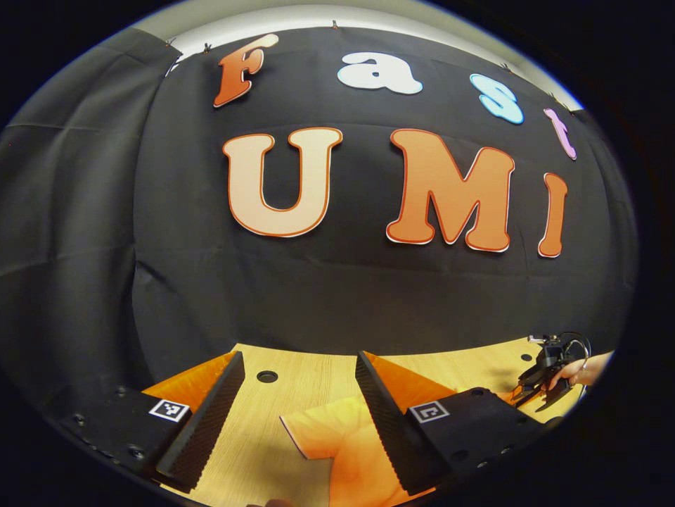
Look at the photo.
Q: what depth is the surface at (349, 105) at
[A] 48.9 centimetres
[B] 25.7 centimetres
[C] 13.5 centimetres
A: A
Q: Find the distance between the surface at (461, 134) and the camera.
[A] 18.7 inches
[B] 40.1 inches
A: A
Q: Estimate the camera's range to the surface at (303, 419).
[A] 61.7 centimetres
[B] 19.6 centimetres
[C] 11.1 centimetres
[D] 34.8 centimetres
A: D
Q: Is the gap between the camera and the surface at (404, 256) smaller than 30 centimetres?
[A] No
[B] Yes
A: A
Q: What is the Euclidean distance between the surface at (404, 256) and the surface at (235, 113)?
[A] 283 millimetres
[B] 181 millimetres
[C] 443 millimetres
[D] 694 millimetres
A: D
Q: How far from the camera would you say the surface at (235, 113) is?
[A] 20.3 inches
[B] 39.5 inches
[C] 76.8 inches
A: A
